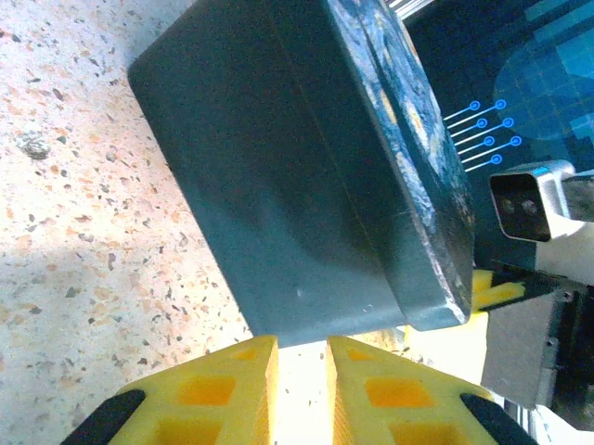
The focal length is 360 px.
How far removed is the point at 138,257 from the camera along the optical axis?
0.109 meters

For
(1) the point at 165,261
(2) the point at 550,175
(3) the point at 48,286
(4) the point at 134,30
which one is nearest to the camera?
(3) the point at 48,286

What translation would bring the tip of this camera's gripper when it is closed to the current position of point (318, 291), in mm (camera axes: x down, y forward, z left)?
(-12, 23, -6)

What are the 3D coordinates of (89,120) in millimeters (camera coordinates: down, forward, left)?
(-32, 111, 64)

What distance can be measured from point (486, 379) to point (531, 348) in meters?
0.026

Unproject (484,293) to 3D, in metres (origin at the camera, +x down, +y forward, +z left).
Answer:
(0.038, 0.191, -0.100)

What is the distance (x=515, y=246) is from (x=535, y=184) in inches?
20.96

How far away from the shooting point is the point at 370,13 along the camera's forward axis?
13.9cm

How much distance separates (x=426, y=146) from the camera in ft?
0.458

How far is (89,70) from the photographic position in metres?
0.117

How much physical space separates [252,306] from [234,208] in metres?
0.037

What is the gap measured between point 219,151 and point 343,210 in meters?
0.046

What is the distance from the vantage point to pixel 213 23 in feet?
0.348

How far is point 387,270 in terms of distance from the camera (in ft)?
0.335

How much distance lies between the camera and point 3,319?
7.8 centimetres

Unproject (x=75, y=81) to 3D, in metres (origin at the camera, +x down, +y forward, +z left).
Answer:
(-0.044, 0.112, 0.069)

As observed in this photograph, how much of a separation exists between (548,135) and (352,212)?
0.682 m

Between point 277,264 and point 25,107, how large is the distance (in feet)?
0.277

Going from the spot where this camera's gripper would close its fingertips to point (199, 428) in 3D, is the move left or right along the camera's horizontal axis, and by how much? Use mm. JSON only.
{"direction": "left", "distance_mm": 18}

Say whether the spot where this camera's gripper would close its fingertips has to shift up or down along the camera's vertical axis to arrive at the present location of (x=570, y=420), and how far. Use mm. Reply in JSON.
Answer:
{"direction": "down", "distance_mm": 62}

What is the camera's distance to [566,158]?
0.606 meters

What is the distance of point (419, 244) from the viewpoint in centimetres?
9.6

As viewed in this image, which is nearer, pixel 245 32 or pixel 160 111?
pixel 245 32

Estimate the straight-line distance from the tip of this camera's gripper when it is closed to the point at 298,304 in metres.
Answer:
0.030

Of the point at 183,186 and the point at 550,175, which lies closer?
the point at 183,186

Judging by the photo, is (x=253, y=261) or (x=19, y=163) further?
(x=253, y=261)

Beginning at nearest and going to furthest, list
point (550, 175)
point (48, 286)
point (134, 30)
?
1. point (48, 286)
2. point (134, 30)
3. point (550, 175)
